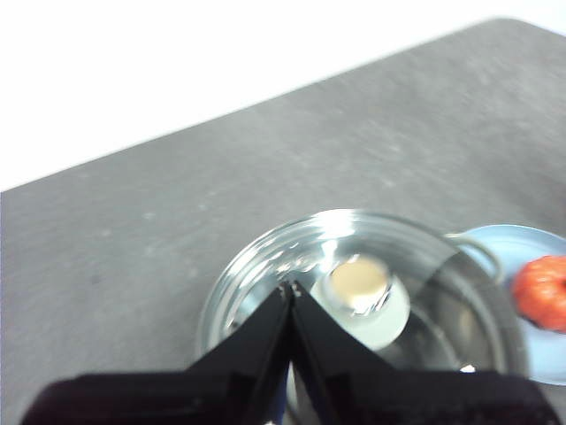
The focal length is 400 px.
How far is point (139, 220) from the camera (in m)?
0.615
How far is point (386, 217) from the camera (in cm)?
38.9
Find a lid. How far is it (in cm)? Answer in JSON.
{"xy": [354, 282], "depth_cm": 27.0}
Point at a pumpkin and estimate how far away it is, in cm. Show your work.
Location: (542, 292)
Edge pixels: (538, 258), (538, 326)
Apparent size = 326 − 258 = 68 px
Actual size ≈ 7.0 cm
Depth = focal length × actual size / apparent size = 400 × 7.0 / 68 = 41.2 cm
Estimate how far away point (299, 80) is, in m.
0.839
